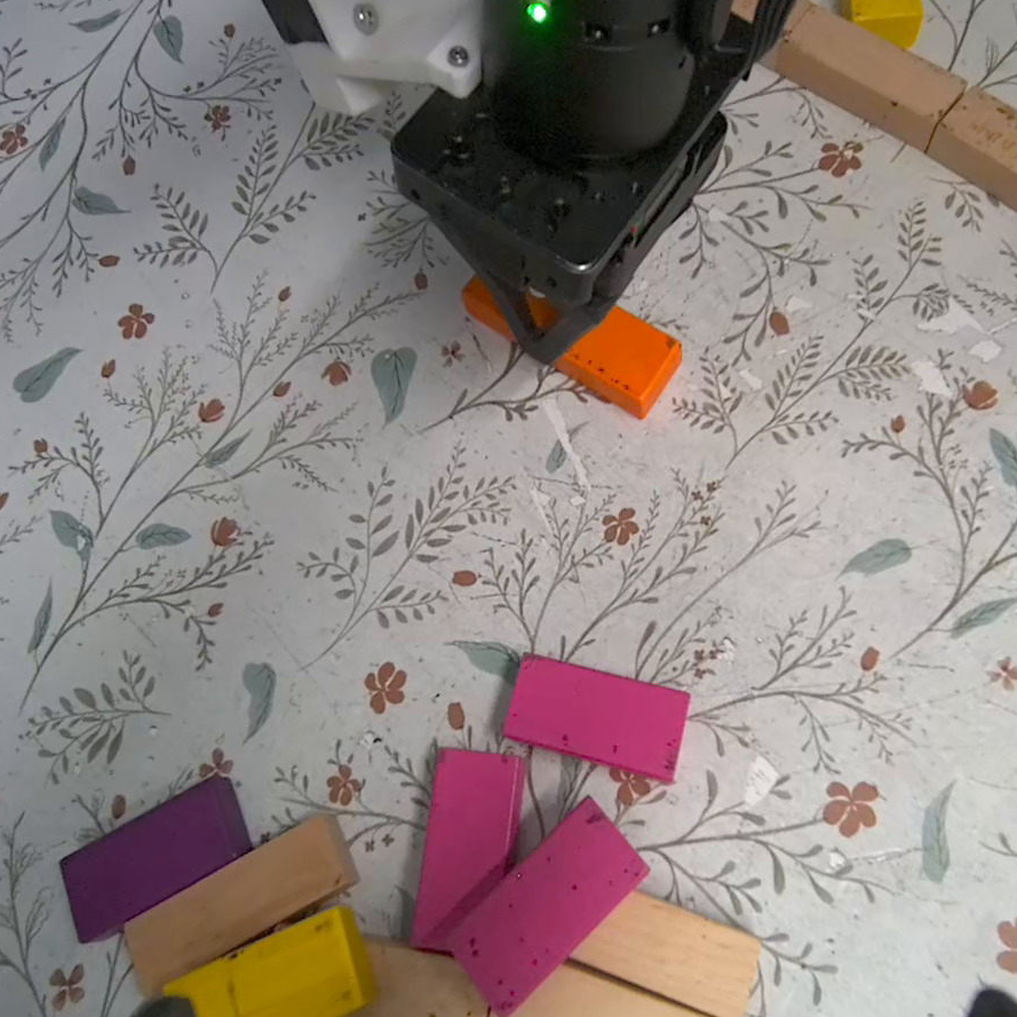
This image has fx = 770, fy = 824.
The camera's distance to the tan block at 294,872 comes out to 10 inches.
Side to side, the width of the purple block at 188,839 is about 1 inch.
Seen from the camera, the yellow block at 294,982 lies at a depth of 9 inches.
